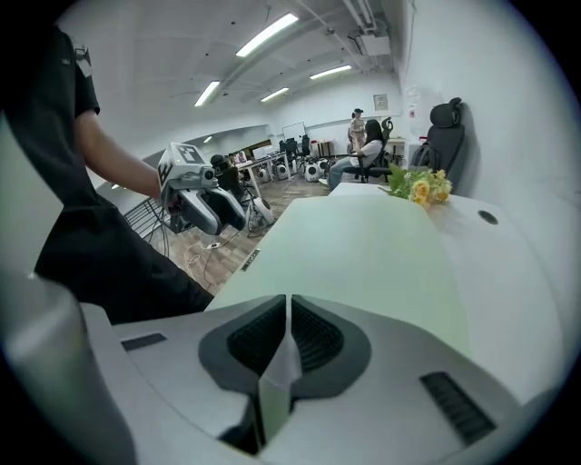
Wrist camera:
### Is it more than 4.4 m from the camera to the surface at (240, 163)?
no

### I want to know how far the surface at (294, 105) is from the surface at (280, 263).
My estimate is 6.61 m.

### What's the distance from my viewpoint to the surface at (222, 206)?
The surface at (222, 206) sits about 0.25 m away.

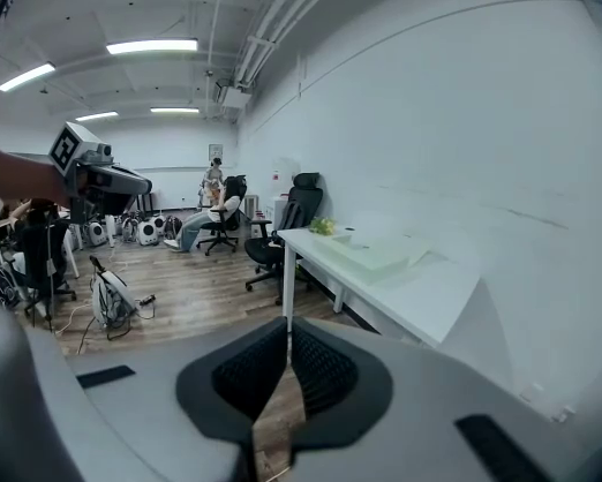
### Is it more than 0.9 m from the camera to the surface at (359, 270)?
no

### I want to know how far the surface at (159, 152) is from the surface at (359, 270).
My estimate is 6.37 m.

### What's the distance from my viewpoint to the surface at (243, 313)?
The surface at (243, 313) sits about 1.36 m away.

